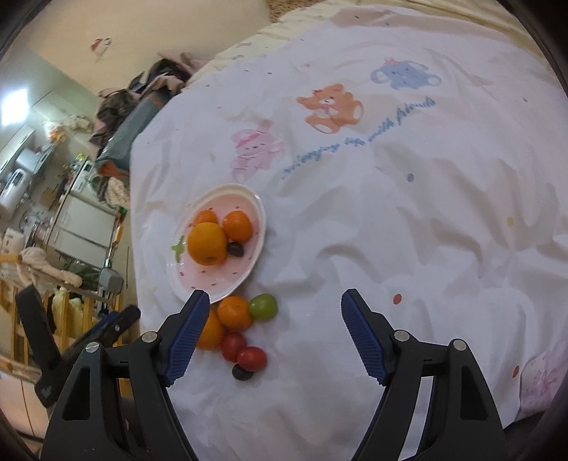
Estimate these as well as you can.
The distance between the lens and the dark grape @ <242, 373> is 21.3 centimetres.
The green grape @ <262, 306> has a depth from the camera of 23.6 centimetres.
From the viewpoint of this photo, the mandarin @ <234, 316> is 23.8 centimetres away.
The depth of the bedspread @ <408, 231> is 19.6 centimetres.
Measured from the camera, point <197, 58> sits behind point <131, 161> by 49.4 centimetres.
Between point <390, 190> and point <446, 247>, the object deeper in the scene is point <390, 190>.
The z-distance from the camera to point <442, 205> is 17.3 centimetres.
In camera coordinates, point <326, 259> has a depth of 22.6 centimetres.
